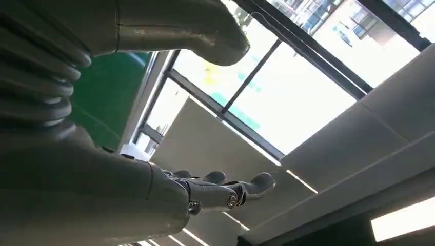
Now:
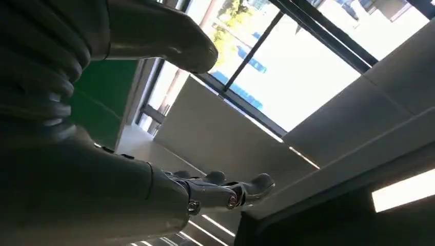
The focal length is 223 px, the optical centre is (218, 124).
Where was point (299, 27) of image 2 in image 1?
[295, 54]
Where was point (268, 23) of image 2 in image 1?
[267, 48]
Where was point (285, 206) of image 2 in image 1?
[283, 232]
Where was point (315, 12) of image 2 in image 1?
[311, 40]
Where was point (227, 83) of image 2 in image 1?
[226, 105]
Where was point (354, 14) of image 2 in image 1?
[348, 41]
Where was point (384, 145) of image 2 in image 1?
[382, 171]
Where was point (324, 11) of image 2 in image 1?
[319, 38]
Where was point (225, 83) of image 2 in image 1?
[224, 105]
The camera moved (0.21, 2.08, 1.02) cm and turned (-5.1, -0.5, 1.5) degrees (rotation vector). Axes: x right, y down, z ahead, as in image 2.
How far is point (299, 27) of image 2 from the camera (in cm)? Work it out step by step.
Same point in image 1: (295, 54)
Lens distortion: small
With the camera's turn undone = (295, 54) rotated by (5.1, 0.5, -1.5) degrees = (298, 29)
Shift in y = 29 - 27 = 2 px, too small to triangulate
Depth by eye ≈ 223.4 cm
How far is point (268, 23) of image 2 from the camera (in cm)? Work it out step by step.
Same point in image 1: (267, 48)
Lens distortion: small
With the camera's turn undone = (267, 48) rotated by (5.1, 0.5, -1.5) degrees = (268, 24)
Shift in y = 24 - 23 = 1 px, too small to triangulate
Depth by eye ≈ 231.3 cm
